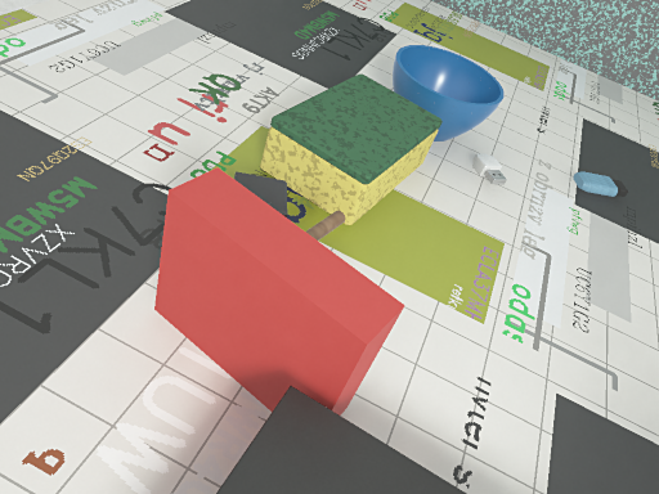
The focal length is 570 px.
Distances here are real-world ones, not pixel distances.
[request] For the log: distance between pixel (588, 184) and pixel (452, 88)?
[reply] 13.2cm
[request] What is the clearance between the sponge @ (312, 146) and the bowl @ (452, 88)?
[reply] 1.1cm
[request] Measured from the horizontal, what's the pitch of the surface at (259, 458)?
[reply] 0°
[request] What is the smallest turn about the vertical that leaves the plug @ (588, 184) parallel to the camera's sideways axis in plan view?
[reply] 6°
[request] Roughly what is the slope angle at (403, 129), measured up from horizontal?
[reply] 0°
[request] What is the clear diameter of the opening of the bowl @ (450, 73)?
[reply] 8.0cm
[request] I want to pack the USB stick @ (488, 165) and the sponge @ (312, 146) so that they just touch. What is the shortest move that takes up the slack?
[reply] 4.4cm
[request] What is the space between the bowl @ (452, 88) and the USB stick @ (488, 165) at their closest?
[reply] 1.8cm
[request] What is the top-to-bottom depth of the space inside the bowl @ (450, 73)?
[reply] 4.3cm
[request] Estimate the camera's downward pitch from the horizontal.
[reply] 41°
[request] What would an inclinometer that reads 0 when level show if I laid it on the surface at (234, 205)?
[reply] 0°
